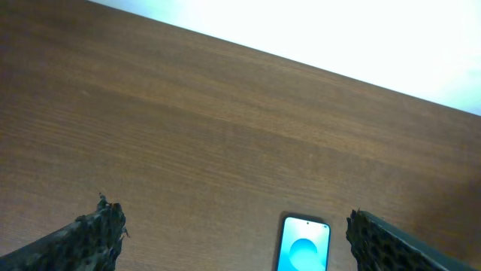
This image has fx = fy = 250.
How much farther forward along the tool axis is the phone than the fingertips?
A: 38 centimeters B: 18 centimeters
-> B
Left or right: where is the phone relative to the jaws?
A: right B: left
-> A
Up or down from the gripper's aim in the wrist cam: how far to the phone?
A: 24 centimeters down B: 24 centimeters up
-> A
